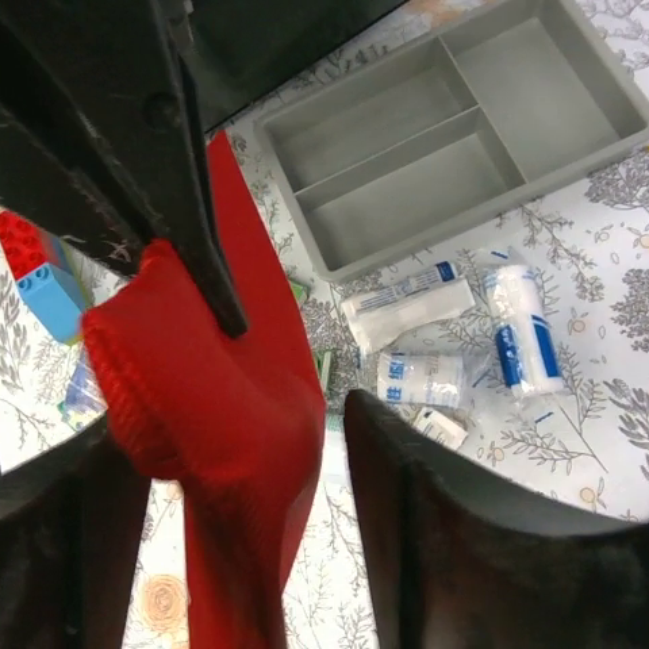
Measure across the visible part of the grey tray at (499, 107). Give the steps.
Real span ~ 23.5 cm
Opposite edges: (288, 204), (612, 54)
Span in pixels = sqrt((612 - 288)**2 + (204 - 54)**2) = 357 px
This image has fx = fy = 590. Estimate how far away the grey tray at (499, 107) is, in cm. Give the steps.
Distance = focal length * real span / span in pixels = 590 * 23.5 / 357 = 38.8 cm
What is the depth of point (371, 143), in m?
0.446
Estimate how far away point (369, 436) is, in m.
0.121
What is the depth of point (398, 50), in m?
0.426
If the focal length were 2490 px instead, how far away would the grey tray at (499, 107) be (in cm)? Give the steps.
Distance = focal length * real span / span in pixels = 2490 * 23.5 / 357 = 163.9 cm
